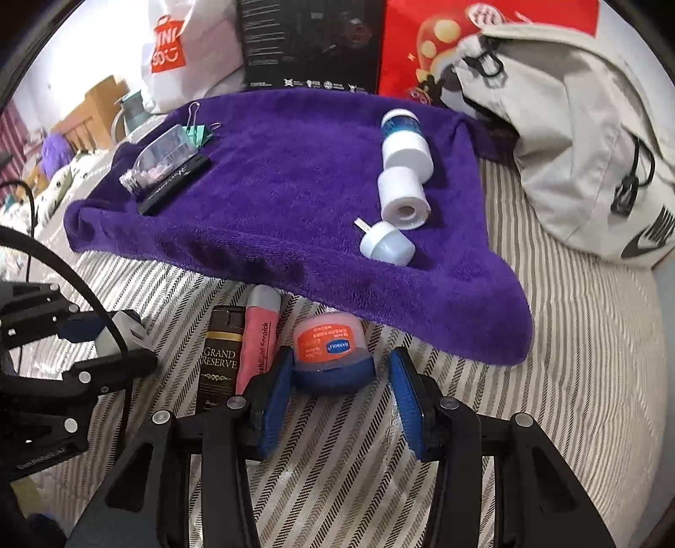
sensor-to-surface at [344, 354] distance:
10.7 cm.
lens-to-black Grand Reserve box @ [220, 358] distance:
11.3 cm.
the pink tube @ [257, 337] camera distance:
11.6 cm.
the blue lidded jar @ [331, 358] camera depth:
10.5 cm.
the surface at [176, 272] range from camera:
14.8 cm.
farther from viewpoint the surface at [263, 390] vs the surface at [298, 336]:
The surface at [298, 336].
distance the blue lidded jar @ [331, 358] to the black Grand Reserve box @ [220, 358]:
5.6 cm.
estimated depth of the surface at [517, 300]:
10.7 cm.
